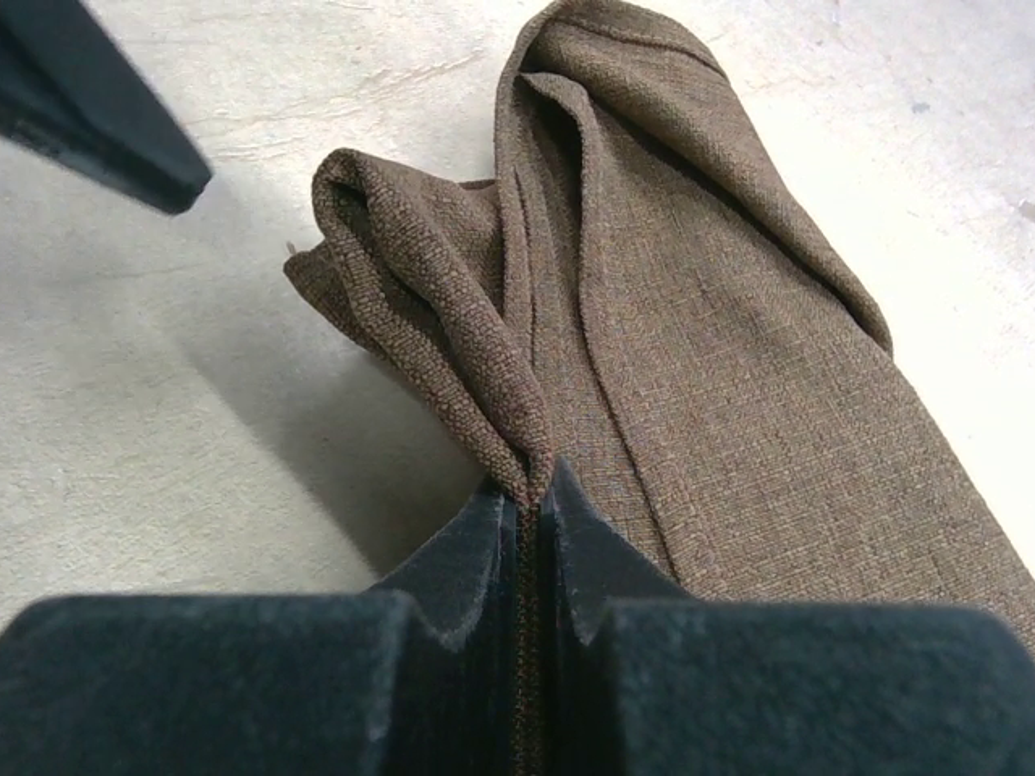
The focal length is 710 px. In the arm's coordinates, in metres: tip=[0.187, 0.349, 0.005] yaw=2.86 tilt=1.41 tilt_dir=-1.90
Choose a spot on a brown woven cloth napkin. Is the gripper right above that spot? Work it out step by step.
Brown woven cloth napkin: at (615, 306)
Going straight down, the gripper lands at: (528, 471)
Gap right in the image ≈ 0.020 m
Gap up in the image ≈ 0.043 m
Image right, in the arm's axes = (cos(yaw), sin(yaw)) = (cos(2.86), sin(2.86)) = (-0.961, 0.278)
Image up, in the arm's axes = (-sin(yaw), cos(yaw)) = (-0.278, -0.961)
Move = gap right × image right + gap up × image up = 0.020 × (-0.961, 0.278) + 0.043 × (-0.278, -0.961) = (-0.031, -0.036) m
Target = tip + move = (0.187, 0.349) + (-0.031, -0.036) = (0.156, 0.313) m
Distance to move = √((-0.031)² + (-0.036)²) = 0.048 m
Lined up (within 0.02 m)? 0.048 ≥ 0.02, so no
